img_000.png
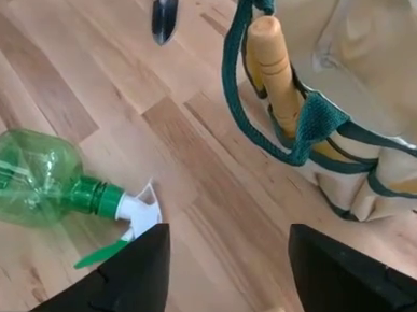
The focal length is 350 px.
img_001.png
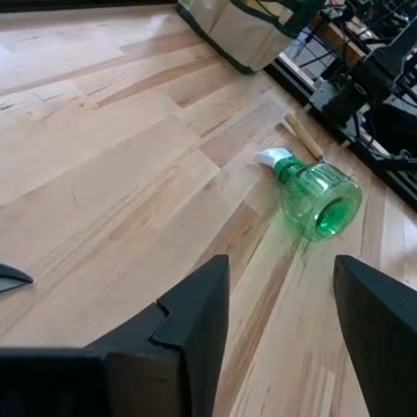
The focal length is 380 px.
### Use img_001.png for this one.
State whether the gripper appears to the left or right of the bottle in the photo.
left

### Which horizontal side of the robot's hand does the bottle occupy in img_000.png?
left

